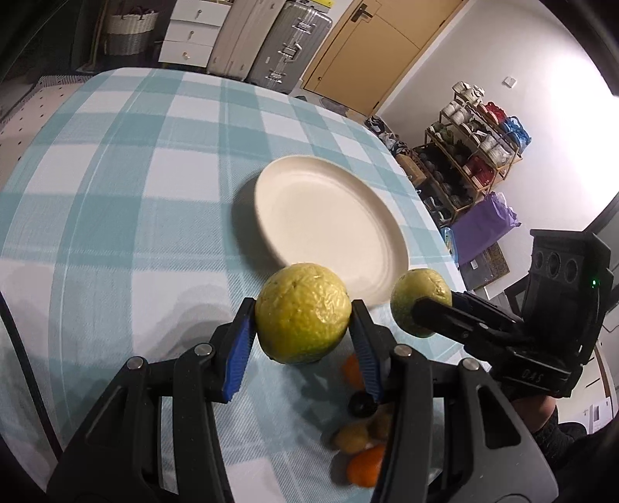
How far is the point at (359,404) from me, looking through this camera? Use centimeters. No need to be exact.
~15 cm.
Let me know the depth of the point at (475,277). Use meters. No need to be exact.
~1.35 m.
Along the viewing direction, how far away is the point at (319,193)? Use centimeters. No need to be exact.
~29 cm.
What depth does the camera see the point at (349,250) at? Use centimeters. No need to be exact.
~26 cm.
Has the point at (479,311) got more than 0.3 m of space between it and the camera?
No.
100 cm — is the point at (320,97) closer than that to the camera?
No.
